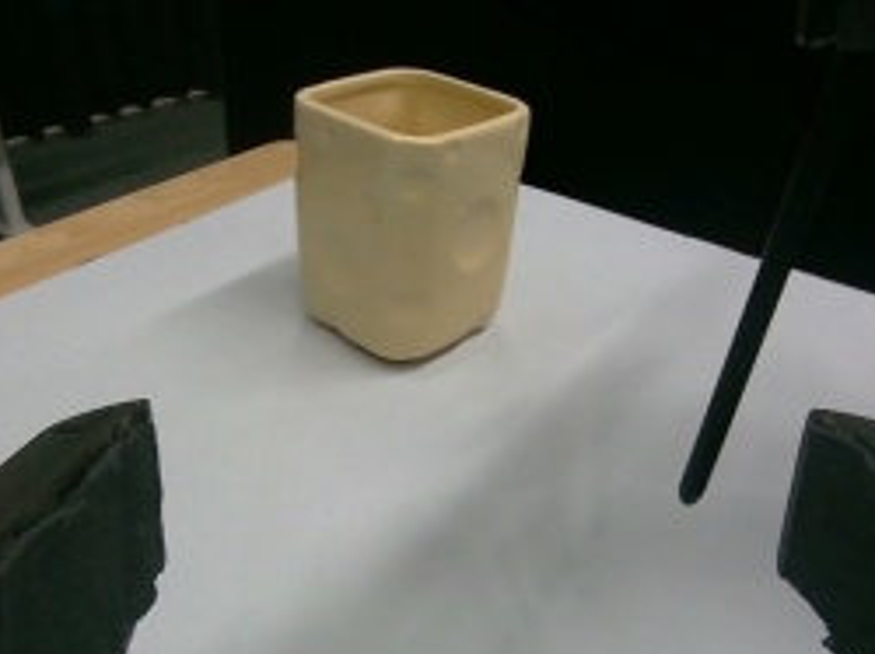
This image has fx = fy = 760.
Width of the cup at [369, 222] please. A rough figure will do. 0.10 m
